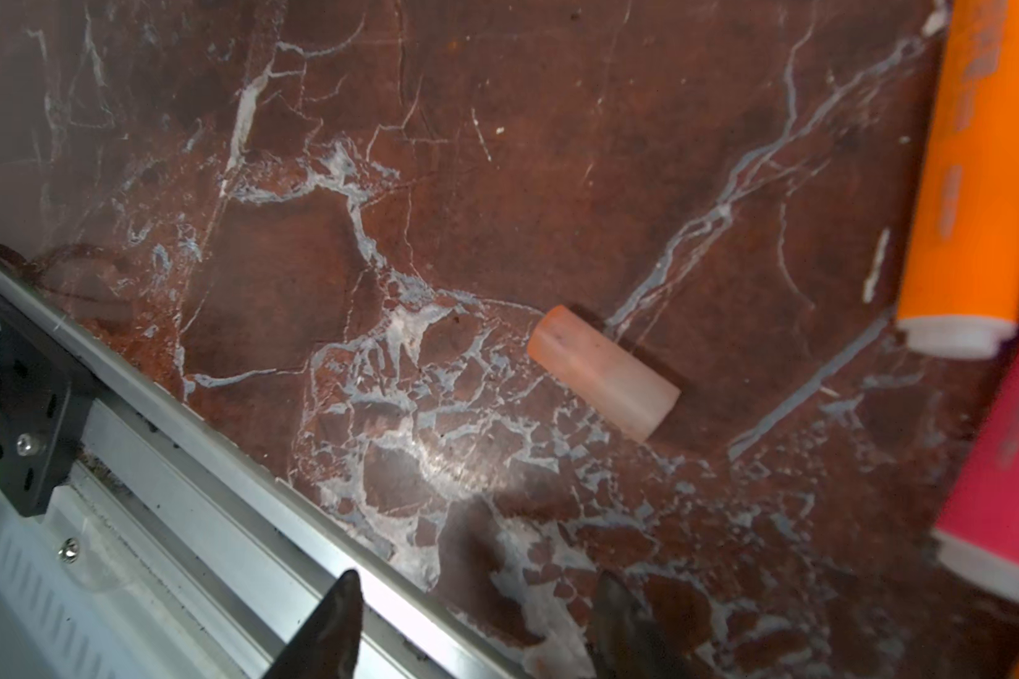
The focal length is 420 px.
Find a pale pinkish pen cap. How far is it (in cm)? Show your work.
Position in the image: (608, 377)
Edges: (536, 327), (663, 420)
Size in the image = sqrt((663 - 536)**2 + (420 - 327)**2) = 157 px
True size ~ 3.6 cm
Depth = focal length * true size / size in the image = 420 * 3.6 / 157 = 9.6 cm
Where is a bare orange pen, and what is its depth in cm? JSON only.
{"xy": [955, 331], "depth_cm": 7.7}
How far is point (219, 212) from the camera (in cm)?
17.6
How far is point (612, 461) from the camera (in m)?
0.109
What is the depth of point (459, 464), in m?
0.126
